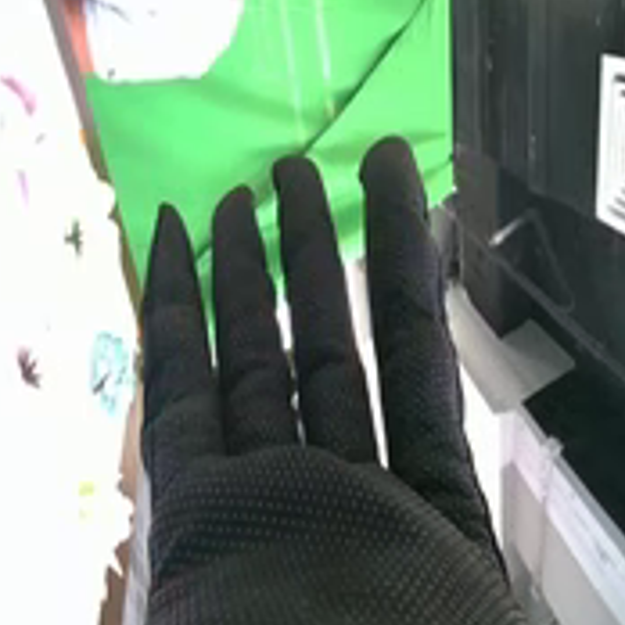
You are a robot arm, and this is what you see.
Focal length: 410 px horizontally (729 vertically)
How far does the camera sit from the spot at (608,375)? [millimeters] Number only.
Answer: 2014
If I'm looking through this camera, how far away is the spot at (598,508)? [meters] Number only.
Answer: 1.818
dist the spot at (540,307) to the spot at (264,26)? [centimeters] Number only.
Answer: 189.0
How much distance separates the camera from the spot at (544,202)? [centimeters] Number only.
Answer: 201.7
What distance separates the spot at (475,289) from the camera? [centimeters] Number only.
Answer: 248.4
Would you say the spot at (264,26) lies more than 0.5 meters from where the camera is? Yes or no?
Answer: Yes.
